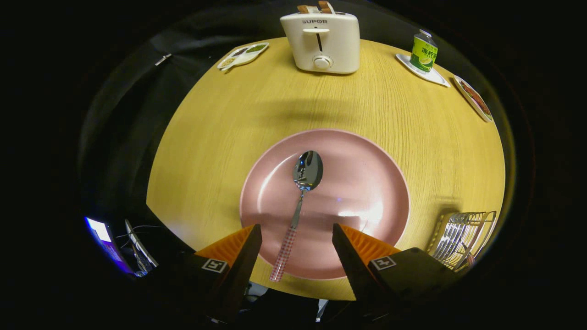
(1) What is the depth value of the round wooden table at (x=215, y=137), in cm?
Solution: 24.3
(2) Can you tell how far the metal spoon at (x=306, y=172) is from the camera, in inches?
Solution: 7.2
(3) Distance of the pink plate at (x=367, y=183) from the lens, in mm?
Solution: 173
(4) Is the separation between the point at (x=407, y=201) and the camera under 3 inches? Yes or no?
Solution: No
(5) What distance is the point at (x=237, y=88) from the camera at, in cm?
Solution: 27.2
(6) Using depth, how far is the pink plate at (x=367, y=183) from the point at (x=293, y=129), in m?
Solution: 0.135
